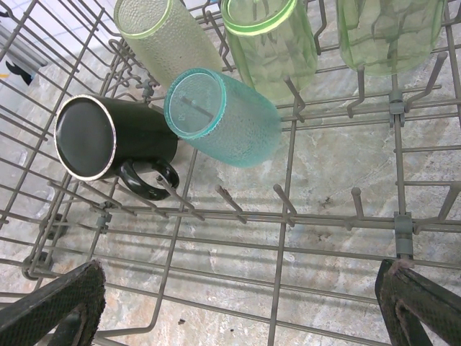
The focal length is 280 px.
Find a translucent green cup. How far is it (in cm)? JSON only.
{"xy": [387, 36], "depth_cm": 21.5}
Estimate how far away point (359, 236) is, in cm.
24.1
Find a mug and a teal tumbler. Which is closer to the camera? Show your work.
Mug: at (106, 137), depth ≈ 25.2 cm
Teal tumbler: at (217, 113), depth ≈ 19.9 cm
Comparison: 19.9 < 25.2
Closer: teal tumbler
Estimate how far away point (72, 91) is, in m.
0.575
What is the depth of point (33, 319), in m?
0.064
